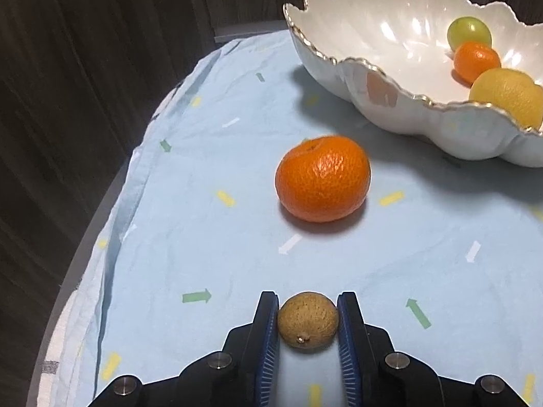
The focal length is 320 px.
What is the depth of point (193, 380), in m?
0.066
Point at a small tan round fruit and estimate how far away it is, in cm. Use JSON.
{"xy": [309, 326], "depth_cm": 10.9}
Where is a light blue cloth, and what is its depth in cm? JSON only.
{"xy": [209, 242], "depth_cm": 15.9}
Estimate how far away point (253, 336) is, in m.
0.089
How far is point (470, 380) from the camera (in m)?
0.110
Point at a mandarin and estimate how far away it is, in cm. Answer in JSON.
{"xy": [323, 178], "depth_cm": 13.9}
